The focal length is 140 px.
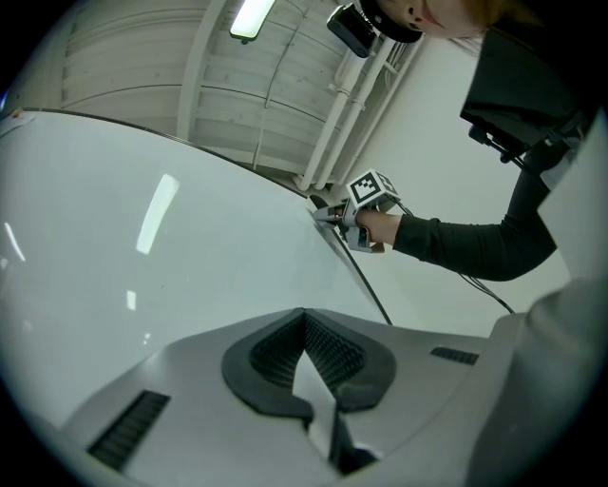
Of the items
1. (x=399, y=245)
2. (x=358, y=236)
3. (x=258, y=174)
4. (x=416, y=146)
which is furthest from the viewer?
(x=416, y=146)

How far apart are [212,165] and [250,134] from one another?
1.268 metres

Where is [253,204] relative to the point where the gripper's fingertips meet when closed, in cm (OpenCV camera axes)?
(-10.3, -12.5, 14.7)

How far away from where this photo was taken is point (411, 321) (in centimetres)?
77.2

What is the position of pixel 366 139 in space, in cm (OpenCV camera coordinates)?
(60.6, -100.3, 114.8)

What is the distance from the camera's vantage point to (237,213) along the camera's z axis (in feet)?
0.690

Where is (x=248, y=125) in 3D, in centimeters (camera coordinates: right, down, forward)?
(-51.1, -109.3, 106.2)

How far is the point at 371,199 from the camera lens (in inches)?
9.51

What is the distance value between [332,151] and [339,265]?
127.9cm

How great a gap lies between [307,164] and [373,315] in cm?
170.1

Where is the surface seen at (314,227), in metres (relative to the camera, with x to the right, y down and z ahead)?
(0.029, -0.038, 0.362)

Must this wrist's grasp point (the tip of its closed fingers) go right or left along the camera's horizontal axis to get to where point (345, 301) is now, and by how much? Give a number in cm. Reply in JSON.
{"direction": "right", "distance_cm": 6.3}

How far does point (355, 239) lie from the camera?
11.10 inches

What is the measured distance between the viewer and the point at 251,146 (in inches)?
47.80

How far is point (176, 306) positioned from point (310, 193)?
1.470m

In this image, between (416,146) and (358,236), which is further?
(416,146)

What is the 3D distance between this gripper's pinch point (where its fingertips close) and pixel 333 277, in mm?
158

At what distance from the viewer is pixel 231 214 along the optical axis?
20.0 cm

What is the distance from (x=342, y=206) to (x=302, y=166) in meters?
1.307

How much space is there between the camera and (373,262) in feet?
3.295

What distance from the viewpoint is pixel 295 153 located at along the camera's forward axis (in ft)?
4.718

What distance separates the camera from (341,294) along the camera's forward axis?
0.777ft

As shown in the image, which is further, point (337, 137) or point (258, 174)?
point (337, 137)

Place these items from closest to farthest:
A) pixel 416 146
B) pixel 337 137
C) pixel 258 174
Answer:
1. pixel 258 174
2. pixel 416 146
3. pixel 337 137

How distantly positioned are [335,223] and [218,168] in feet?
1.005

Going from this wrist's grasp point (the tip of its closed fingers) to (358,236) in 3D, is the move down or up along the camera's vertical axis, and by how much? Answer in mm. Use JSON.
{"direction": "up", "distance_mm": 66}

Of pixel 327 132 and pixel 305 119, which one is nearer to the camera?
pixel 327 132
